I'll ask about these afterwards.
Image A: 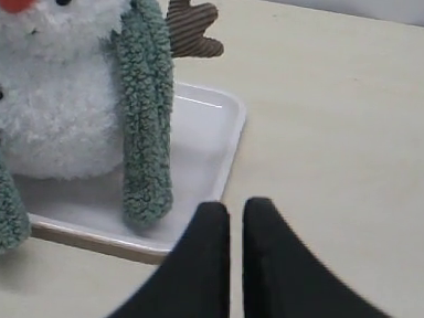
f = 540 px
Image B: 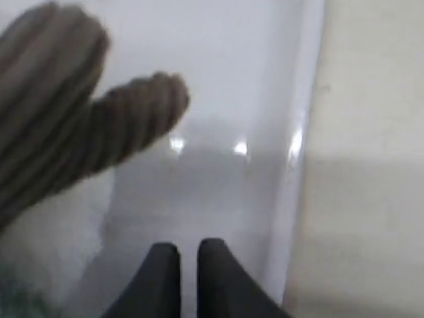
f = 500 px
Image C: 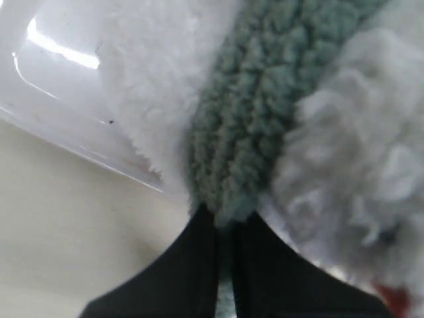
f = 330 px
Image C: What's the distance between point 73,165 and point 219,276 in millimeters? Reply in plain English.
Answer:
About 112 mm apart.
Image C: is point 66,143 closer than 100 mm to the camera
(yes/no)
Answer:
no
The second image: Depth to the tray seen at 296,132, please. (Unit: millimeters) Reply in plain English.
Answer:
I'd estimate 186 mm.
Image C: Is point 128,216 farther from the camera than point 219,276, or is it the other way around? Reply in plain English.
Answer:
The more distant is point 128,216.
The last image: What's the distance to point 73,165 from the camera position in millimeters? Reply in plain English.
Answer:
Close to 176 mm.
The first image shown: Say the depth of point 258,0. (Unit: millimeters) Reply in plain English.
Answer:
Estimated at 679 mm.
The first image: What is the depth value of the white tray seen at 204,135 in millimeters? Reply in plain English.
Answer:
Close to 444 mm.
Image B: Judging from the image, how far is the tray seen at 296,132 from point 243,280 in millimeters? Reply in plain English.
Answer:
99 mm or so.
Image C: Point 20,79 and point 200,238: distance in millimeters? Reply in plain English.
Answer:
About 130 mm, straight-line.
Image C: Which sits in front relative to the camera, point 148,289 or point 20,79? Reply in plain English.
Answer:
Should be point 148,289.
